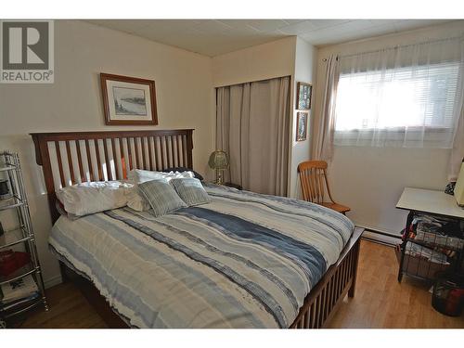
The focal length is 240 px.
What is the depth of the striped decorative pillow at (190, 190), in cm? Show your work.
Endpoints: (170, 180), (209, 201)
Actual size ≈ 41.7 cm
Apparent size = √((209 - 170)² + (201 - 180)²) = 44 px
Distance from the camera = focal length · actual size / apparent size = 240 · 41.7 / 44 = 227.5 cm
